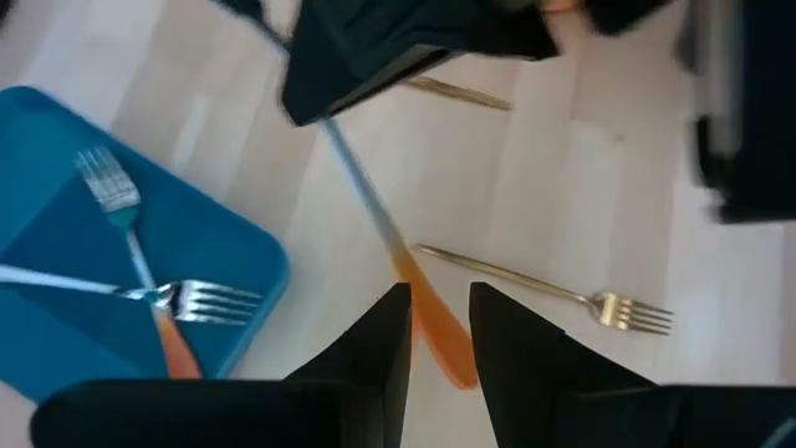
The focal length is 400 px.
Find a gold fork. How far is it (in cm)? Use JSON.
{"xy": [620, 312], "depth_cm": 29.1}
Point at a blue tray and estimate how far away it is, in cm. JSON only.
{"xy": [78, 336], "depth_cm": 25.3}
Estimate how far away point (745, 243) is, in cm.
31.3
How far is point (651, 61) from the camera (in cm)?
33.6
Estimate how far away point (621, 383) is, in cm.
5.7
